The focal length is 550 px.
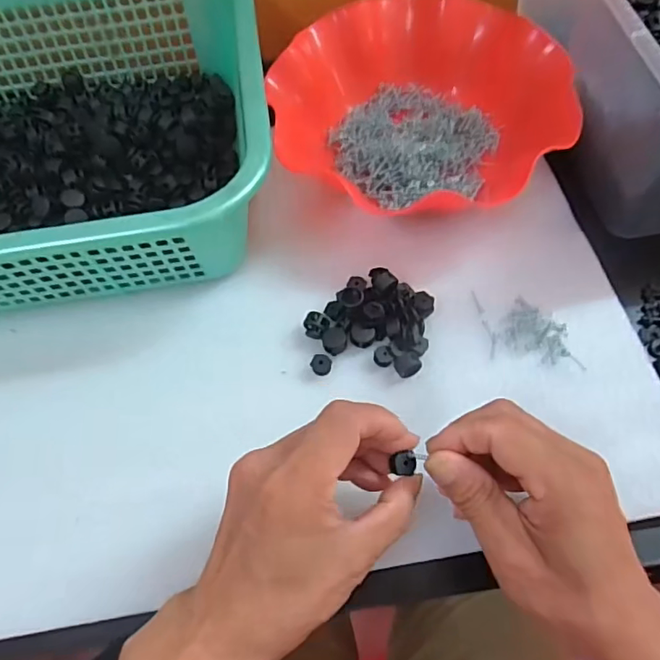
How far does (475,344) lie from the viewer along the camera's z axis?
1.223ft

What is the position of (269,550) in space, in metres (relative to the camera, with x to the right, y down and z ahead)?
(-0.026, 0.094, 0.231)

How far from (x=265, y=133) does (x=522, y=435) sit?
0.764 feet

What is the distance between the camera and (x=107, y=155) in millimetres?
456

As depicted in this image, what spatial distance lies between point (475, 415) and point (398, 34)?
352mm

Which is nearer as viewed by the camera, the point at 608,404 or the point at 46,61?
the point at 608,404

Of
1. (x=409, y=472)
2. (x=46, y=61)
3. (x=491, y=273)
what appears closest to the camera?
(x=409, y=472)

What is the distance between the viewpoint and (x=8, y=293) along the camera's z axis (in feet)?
1.244

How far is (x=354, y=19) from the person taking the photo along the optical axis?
469mm

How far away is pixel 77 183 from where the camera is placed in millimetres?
432

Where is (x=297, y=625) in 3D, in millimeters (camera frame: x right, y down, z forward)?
(-14, 130, 237)

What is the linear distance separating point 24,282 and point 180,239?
0.115m

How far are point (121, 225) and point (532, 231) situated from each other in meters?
0.289

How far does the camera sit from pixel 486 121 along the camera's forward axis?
46.4 cm

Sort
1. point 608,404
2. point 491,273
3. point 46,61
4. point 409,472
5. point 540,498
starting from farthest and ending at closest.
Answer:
point 46,61, point 491,273, point 608,404, point 409,472, point 540,498

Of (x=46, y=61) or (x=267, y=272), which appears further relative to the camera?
(x=46, y=61)

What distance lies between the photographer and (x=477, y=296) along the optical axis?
1.282ft

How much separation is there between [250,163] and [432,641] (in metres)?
0.430

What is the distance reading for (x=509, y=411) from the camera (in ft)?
0.896

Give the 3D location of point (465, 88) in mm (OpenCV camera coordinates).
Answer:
(116, -206, 471)

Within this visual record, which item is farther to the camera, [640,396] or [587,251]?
[587,251]

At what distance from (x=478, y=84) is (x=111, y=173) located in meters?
0.315

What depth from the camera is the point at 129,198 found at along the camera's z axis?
0.436 metres
